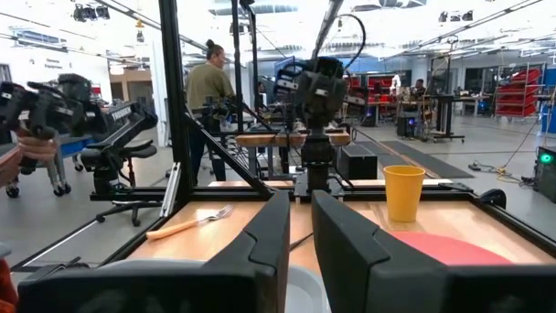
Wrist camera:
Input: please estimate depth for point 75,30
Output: The estimated depth of point 75,30 from the camera is 17 ft.
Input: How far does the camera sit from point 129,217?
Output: Point 129,217 sits 10 ft from the camera.
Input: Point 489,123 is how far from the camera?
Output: The range from the camera to point 489,123 is 20 ft.
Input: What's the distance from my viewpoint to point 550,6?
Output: The z-distance from the camera to point 550,6 is 17 ft.
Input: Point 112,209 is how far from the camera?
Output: Along the camera's viewing axis, point 112,209 is 11 ft out.
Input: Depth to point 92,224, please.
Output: Point 92,224 sits 10 ft from the camera.
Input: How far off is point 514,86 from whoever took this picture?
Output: Looking through the camera, point 514,86 is about 18 ft away.
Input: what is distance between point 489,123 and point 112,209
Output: The straight-line distance between point 489,123 and point 112,209 is 23 ft.
